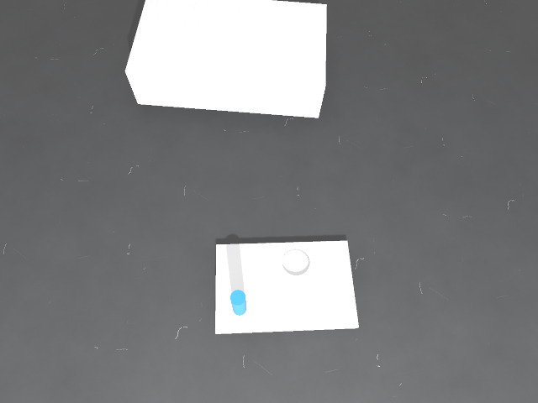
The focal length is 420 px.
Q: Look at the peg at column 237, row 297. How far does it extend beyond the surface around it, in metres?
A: 0.05 m
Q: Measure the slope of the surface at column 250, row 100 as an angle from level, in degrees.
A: 90 degrees
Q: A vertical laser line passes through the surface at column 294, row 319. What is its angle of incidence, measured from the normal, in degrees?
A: 0 degrees
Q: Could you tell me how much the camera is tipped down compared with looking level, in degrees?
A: 64 degrees
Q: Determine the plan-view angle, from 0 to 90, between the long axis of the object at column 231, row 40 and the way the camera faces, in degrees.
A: 90 degrees
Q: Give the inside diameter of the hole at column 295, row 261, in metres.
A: 0.03 m
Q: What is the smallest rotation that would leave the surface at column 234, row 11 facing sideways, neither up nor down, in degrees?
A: 90 degrees
